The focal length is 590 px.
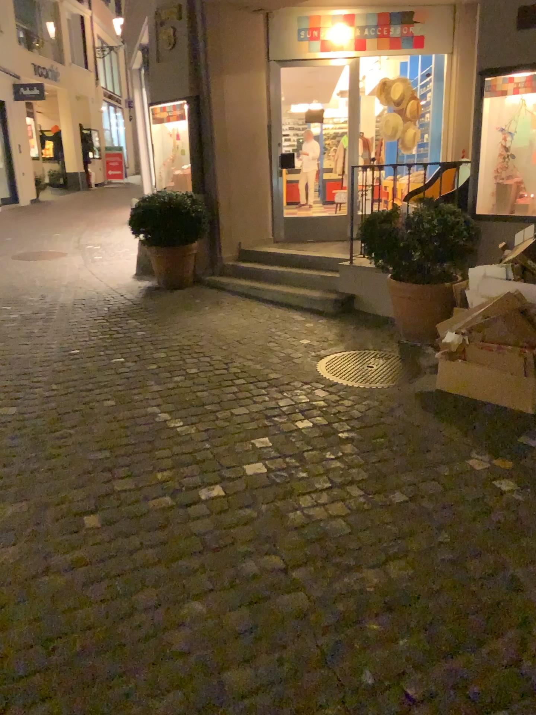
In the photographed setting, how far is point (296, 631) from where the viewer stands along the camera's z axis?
1812 millimetres

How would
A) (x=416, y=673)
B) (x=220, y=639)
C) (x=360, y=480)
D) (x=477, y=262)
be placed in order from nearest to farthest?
(x=416, y=673), (x=220, y=639), (x=360, y=480), (x=477, y=262)

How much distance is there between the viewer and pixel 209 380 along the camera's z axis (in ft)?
12.5

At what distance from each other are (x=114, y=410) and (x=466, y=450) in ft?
6.25

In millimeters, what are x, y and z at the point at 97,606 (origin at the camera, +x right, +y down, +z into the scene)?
(-543, 823, 1900)

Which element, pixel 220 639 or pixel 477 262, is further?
pixel 477 262

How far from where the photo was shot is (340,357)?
13.8 ft

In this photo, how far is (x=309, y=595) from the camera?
6.43 ft

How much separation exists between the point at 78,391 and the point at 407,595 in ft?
7.88

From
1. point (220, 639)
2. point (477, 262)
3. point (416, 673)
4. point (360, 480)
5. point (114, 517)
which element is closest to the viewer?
point (416, 673)

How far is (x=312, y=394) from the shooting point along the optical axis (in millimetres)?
3586

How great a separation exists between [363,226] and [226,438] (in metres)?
2.14

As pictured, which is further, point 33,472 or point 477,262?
point 477,262

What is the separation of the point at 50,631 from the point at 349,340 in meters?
3.20

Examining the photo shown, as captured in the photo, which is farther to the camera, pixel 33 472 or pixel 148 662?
pixel 33 472

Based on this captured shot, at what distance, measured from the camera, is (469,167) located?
178 inches

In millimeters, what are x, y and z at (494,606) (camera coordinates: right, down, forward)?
(732, 825, 1905)

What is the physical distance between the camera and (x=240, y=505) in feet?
8.10

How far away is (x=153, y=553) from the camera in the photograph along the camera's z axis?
2170 mm

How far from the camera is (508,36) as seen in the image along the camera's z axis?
392cm

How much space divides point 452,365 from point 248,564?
198 centimetres

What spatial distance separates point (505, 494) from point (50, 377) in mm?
2812

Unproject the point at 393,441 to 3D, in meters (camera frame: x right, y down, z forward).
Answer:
(0.64, 0.47, 3.00)
